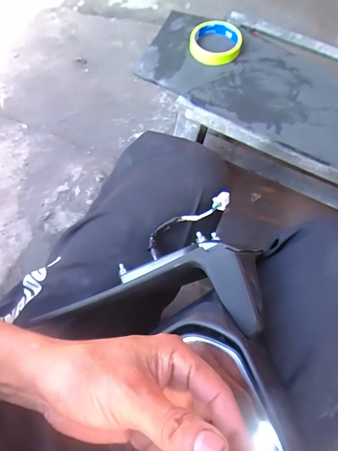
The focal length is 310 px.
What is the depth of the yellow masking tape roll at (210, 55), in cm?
55.0
